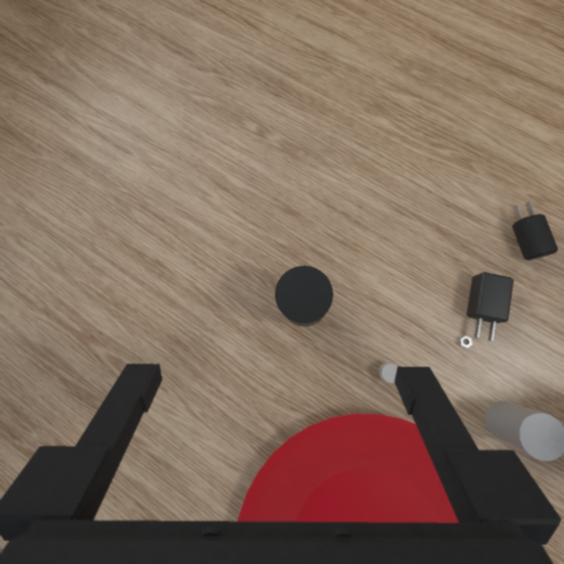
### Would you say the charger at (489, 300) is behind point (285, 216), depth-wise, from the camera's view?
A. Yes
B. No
B

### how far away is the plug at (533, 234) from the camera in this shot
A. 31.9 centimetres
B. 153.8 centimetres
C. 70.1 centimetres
A

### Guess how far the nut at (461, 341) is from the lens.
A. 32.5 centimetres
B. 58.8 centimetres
A

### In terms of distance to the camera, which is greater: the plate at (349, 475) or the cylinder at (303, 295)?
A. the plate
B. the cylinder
A

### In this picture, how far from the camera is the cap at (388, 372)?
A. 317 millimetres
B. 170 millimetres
A

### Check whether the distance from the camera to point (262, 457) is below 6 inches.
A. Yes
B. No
B

